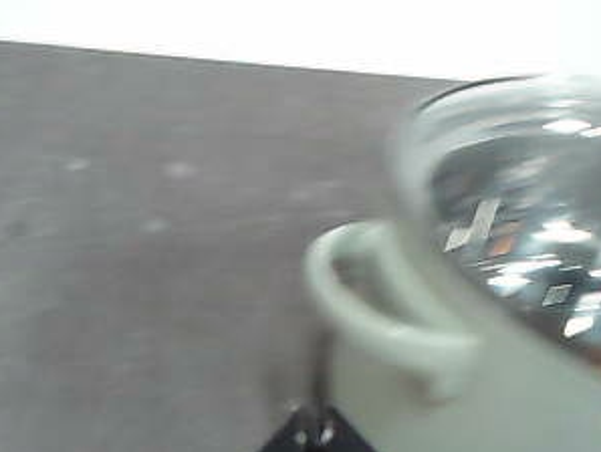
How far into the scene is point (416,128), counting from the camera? It's about 37.1cm away.
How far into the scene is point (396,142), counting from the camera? It's about 35.9cm away.
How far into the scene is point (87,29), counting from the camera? It's about 75.0cm away.
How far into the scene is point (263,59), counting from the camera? It's about 78.7cm away.
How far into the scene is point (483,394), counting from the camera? It's about 28.3cm away.
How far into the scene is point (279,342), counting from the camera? It's about 46.3cm away.
